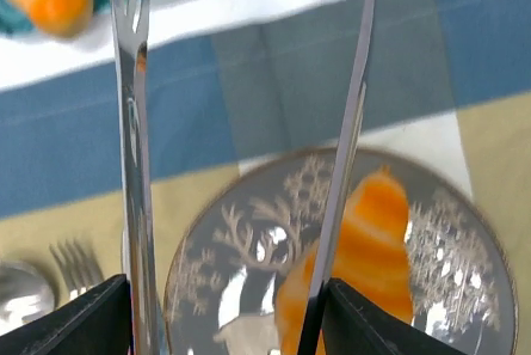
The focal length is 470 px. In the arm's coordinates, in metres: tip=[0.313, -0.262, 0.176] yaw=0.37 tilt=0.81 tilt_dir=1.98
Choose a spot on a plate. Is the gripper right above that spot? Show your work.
Plate: at (235, 253)
Where the gripper would land: (248, 241)
Gap right in the image ~ -0.008 m
Gap up in the image ~ -0.008 m
Image right, in the arm's axes = (cos(yaw), sin(yaw)) = (cos(0.37), sin(0.37)) = (0.932, 0.362)
Image up, in the arm's axes = (-sin(yaw), cos(yaw)) = (-0.362, 0.932)
Move = gap right * image right + gap up * image up = -0.008 * (0.932, 0.362) + (-0.008) * (-0.362, 0.932) = (-0.005, -0.010) m
New position = tip + move = (0.313, -0.262) + (-0.005, -0.010) = (0.308, -0.272) m
Distance to move = sqrt((-0.005)**2 + (-0.010)**2) = 0.011 m
Lined up (within 0.02 m)? 0.011 < 0.02, so yes
